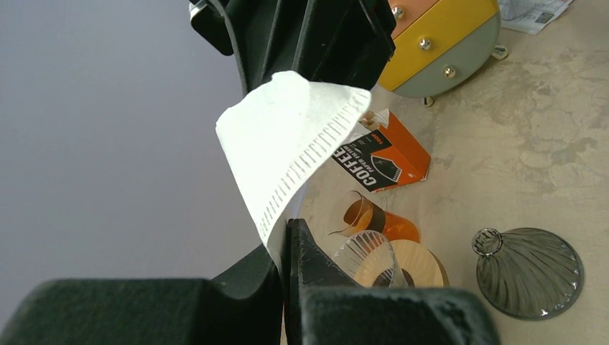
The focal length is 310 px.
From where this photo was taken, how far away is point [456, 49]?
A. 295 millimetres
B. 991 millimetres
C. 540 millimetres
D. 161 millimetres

C

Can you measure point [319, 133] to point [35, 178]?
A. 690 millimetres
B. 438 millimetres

A

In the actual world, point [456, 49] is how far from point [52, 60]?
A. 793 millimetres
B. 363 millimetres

A

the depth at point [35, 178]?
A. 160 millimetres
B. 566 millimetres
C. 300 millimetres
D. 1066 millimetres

B

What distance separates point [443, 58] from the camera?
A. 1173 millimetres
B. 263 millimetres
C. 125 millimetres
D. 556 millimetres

D

